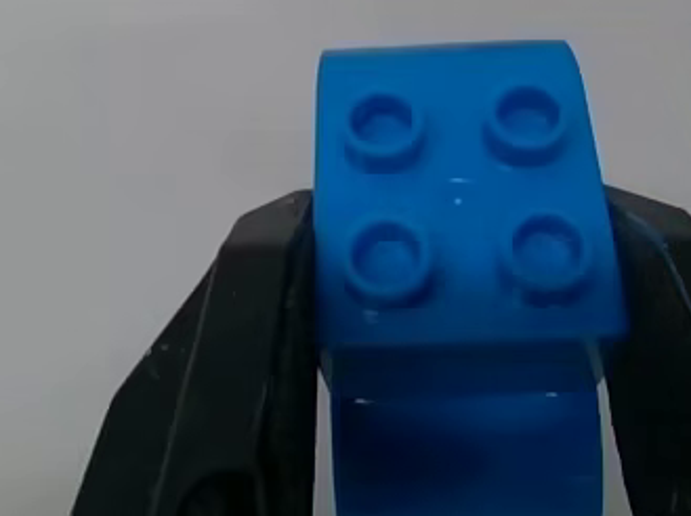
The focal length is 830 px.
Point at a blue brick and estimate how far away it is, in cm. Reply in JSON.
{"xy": [469, 277], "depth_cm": 8.2}
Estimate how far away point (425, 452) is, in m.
0.087
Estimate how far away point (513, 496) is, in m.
0.086
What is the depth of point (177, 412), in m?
0.064
